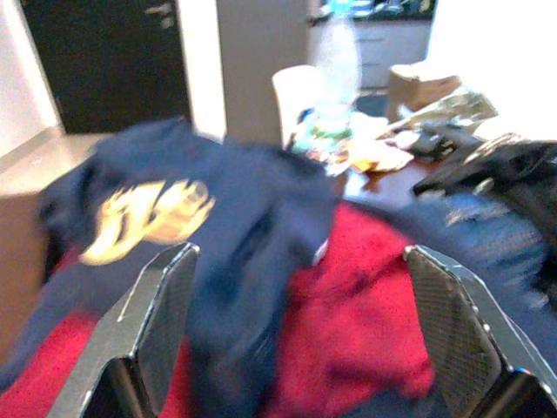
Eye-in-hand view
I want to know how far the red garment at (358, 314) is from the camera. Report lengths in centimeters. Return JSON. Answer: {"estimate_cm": 19}
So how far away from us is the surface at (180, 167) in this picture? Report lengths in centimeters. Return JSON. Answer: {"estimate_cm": 23}
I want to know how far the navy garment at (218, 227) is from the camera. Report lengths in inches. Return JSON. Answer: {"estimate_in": 7}
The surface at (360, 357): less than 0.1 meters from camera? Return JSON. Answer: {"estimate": false}
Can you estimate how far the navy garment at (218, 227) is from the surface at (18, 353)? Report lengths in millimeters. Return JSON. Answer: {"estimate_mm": 105}
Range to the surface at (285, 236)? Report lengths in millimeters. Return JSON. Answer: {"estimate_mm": 184}
